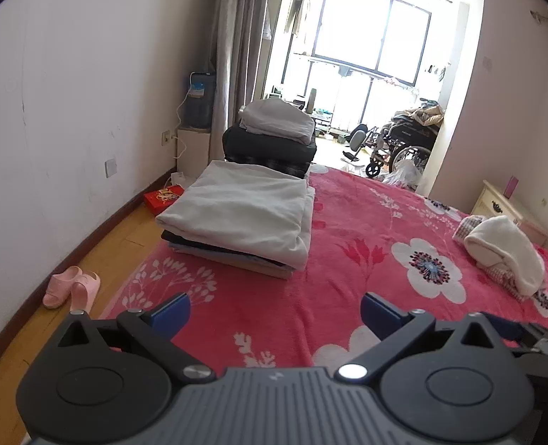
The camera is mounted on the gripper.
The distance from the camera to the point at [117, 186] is 117.4 cm.
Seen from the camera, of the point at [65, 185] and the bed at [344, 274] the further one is the point at [65, 185].
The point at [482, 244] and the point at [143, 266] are 96.4 cm apart.
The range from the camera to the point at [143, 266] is 47.6 cm.
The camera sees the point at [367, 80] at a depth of 283.5 cm.
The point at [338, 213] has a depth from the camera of 75.2 cm.
